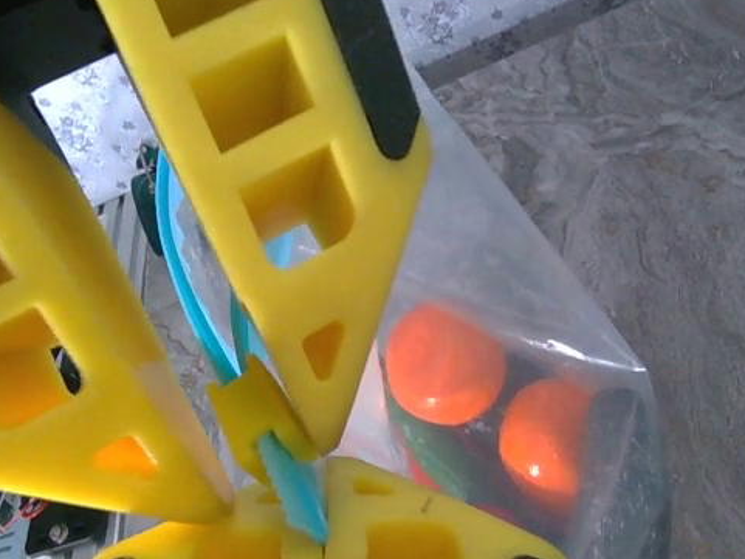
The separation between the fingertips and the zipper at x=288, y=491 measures 2.6 centimetres.
